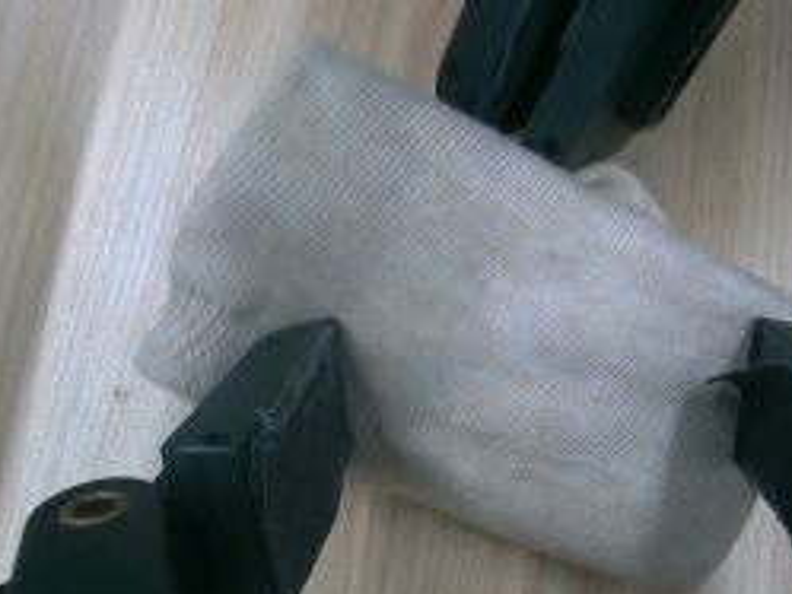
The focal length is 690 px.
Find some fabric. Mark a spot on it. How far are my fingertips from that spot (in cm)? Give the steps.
Where the fingertips would meet: at (526, 351), depth: about 10.8 cm
Fabric: at (545, 322), depth: about 9.6 cm
Forward = object depth - fingertip depth = 9.6 - 10.8 = -1.2 cm
Right of the fingertips: about 0.2 cm
Down from the fingertips: about -0.4 cm
Distance = sqrt(forward^2 + right^2 + down^2) = sqrt((-1.2)^2 + 0.2^2 + (-0.4)^2) = 1.3 cm
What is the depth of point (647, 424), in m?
0.10
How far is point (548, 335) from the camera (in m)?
0.10
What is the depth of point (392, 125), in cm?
9.2
